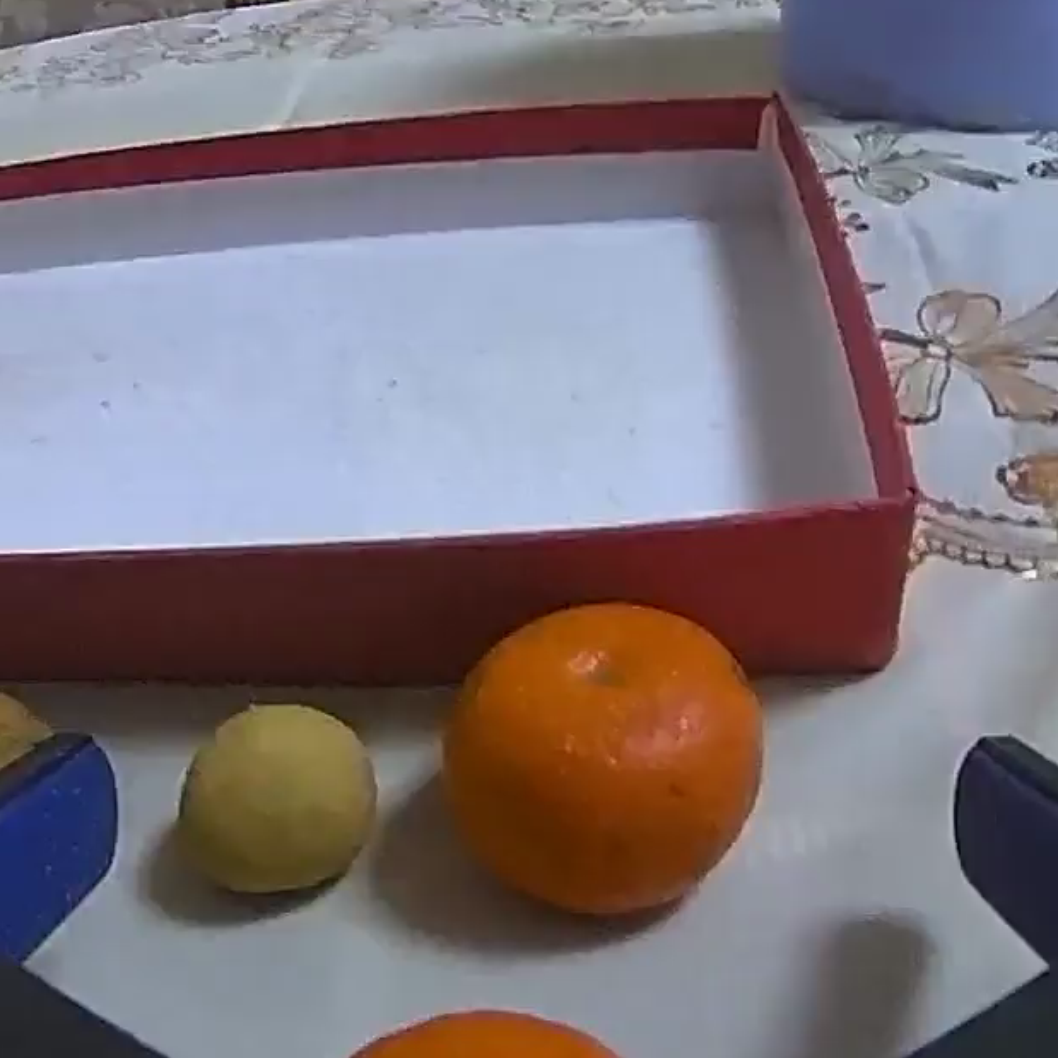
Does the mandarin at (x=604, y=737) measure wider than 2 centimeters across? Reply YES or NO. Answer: YES
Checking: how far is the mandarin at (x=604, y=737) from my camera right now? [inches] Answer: 6
